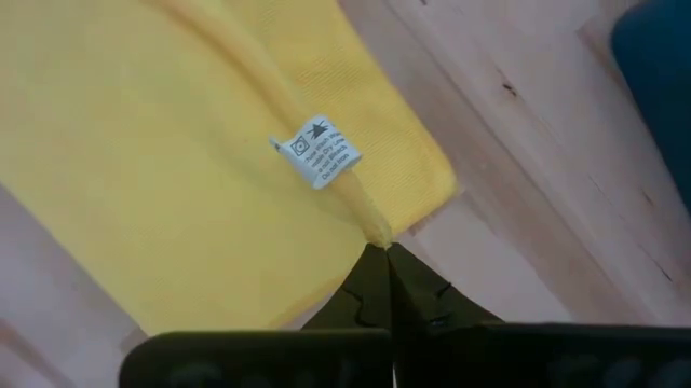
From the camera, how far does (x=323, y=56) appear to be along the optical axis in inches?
7.65

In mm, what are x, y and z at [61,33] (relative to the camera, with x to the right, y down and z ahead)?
(-148, -84, 180)

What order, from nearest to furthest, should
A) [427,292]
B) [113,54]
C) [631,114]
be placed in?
[427,292] → [113,54] → [631,114]

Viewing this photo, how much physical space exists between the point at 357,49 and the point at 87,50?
0.14m

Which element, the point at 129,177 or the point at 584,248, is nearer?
the point at 129,177

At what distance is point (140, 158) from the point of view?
193mm

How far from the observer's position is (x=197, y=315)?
20.6 cm

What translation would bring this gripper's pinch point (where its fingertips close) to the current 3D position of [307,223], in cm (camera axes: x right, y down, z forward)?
(-3.3, -0.2, 9.5)

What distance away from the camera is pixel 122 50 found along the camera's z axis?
7.27 inches

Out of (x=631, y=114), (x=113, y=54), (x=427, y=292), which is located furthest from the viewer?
(x=631, y=114)

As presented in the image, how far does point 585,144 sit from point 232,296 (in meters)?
0.23

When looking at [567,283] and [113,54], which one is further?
[567,283]

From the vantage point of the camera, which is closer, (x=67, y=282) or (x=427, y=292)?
(x=427, y=292)

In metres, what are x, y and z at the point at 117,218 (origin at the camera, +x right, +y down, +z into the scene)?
(-0.128, 0.013, 0.195)

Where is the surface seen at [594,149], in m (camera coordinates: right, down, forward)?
(0.154, -0.029, 0.215)

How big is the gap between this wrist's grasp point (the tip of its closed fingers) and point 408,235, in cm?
10.7

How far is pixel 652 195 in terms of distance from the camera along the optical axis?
222mm

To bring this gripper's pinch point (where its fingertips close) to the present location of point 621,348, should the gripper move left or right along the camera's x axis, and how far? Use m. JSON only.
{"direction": "right", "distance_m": 0.017}

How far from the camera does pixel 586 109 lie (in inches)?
8.35

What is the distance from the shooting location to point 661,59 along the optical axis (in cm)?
18.9

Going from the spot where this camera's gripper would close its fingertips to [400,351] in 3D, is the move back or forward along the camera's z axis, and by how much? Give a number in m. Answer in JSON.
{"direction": "back", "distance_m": 0.026}

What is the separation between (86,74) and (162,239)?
0.10 meters

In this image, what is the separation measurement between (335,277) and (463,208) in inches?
3.48

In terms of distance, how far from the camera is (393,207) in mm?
205

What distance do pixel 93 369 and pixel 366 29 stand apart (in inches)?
10.09

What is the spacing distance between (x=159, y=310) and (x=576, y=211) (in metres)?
0.26

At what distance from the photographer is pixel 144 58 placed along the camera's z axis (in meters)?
0.19
